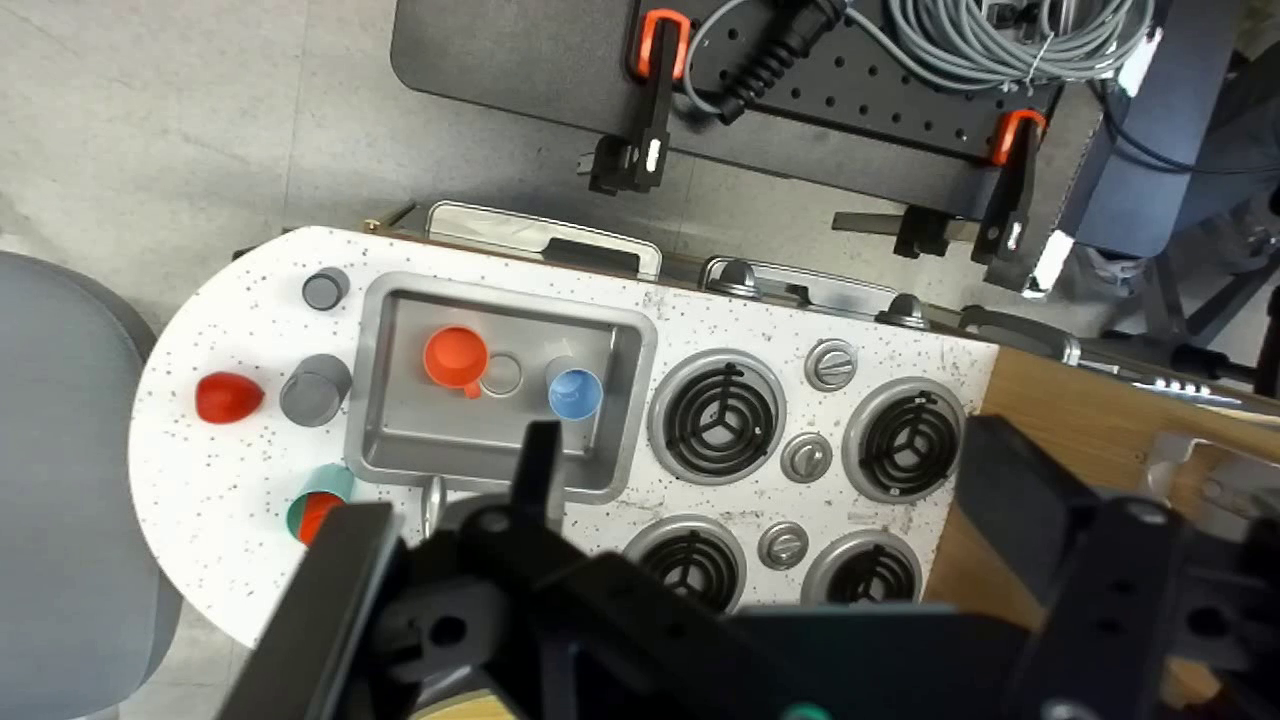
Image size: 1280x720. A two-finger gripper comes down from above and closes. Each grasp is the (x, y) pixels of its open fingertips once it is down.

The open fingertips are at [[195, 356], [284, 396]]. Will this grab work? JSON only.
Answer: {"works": false, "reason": "slips"}

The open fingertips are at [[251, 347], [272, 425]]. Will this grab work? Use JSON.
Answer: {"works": false, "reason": "slips"}

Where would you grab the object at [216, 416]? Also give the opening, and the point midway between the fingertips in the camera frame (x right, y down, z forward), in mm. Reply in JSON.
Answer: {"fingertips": [[227, 427], [234, 361]], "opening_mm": 55, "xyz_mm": [-328, 28, 591]}

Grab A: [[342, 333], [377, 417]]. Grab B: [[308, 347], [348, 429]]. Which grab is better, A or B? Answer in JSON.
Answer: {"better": "B", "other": "slips"}

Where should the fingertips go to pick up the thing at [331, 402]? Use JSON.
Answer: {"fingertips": [[290, 436], [339, 346]]}

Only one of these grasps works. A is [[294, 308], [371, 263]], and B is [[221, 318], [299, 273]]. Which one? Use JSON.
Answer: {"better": "A", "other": "finger_hits_object"}

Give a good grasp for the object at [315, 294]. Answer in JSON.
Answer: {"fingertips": [[325, 259], [345, 319]]}

